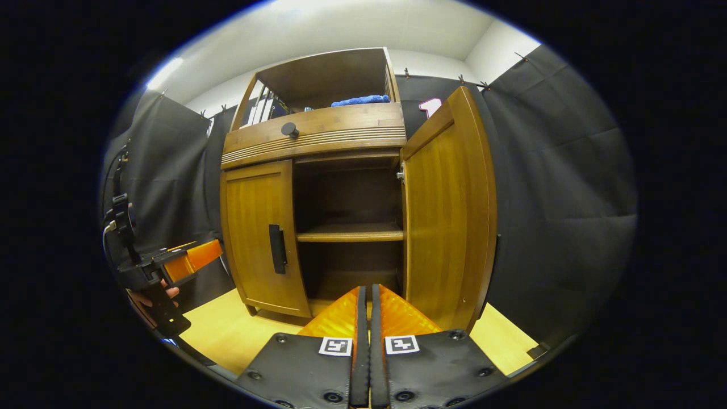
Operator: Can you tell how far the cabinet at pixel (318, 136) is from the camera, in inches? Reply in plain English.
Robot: The z-distance from the camera to the cabinet at pixel (318, 136) is 17.2 in.
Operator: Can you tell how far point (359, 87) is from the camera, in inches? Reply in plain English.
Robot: The z-distance from the camera to point (359, 87) is 32.4 in.
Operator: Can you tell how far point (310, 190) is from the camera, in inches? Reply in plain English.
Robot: The z-distance from the camera to point (310, 190) is 33.4 in.
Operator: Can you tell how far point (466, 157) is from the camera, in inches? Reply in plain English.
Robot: The z-distance from the camera to point (466, 157) is 6.0 in.
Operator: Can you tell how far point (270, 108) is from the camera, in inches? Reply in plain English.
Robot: The z-distance from the camera to point (270, 108) is 22.1 in.
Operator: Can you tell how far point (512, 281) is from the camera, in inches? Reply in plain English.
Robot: The z-distance from the camera to point (512, 281) is 31.4 in.
